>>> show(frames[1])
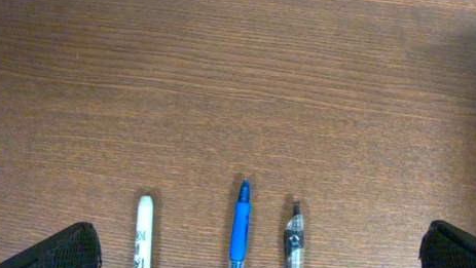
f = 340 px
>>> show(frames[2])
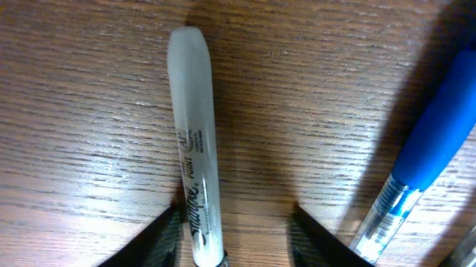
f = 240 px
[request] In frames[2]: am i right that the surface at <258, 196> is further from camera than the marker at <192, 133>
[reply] Yes.
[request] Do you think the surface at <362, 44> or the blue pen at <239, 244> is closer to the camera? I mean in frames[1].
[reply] The blue pen at <239, 244>.
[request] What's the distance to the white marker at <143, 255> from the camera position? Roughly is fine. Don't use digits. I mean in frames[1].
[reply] Twenty-five centimetres.
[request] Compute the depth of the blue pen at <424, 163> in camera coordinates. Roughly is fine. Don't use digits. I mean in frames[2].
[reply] Seven centimetres.
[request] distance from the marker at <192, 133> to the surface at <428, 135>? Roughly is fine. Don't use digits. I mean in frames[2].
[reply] Seven centimetres.
